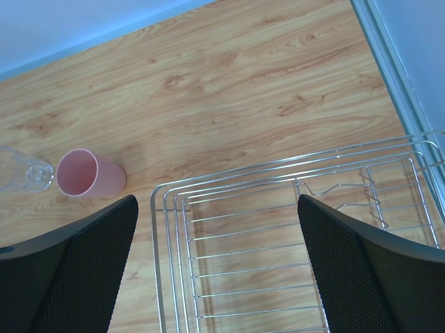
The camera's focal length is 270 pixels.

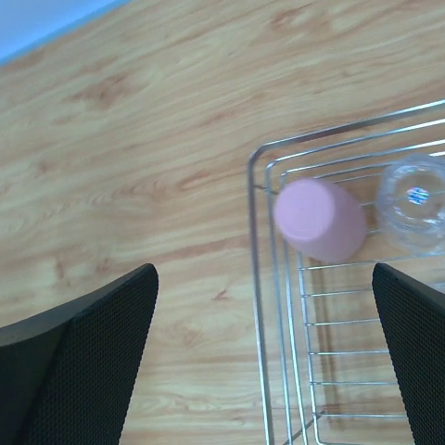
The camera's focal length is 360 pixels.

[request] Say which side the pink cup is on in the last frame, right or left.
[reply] right
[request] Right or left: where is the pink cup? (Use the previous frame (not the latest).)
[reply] left
